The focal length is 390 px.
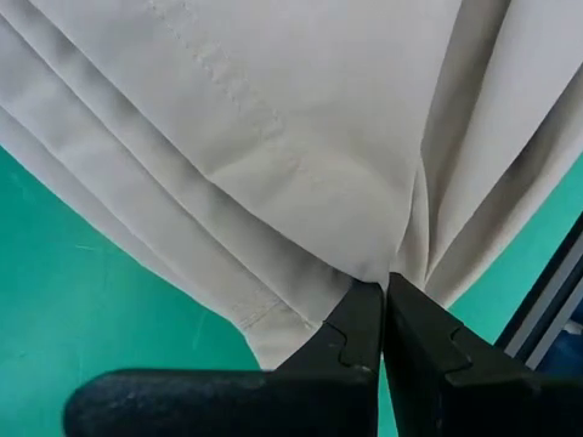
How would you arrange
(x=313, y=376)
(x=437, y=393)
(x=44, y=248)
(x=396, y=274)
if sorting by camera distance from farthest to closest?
(x=44, y=248) → (x=396, y=274) → (x=437, y=393) → (x=313, y=376)

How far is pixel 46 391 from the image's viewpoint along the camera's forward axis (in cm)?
15.9

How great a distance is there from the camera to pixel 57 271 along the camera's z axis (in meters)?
0.15

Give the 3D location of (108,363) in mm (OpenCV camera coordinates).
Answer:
(-70, 56, 159)

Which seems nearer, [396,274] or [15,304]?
[396,274]

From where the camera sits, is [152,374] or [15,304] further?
[15,304]

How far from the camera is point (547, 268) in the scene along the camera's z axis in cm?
16.5

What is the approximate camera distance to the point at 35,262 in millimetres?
154

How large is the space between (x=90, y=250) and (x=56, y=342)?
38 millimetres

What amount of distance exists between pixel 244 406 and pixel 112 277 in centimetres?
13.6

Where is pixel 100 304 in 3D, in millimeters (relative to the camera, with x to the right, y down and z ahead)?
(-72, 33, 157)

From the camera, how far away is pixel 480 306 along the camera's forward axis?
165 millimetres

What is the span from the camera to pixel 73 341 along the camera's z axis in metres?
0.16

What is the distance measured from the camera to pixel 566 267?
16.5cm

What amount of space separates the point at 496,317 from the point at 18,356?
0.19m

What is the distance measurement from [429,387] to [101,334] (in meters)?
0.14

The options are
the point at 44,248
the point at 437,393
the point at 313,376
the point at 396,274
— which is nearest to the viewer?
the point at 313,376

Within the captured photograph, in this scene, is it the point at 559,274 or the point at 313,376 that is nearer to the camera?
the point at 313,376

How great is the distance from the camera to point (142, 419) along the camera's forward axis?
3.8 centimetres

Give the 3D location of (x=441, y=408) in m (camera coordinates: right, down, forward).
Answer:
(0.021, 0.027, 0.054)

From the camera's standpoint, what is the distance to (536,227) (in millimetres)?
163
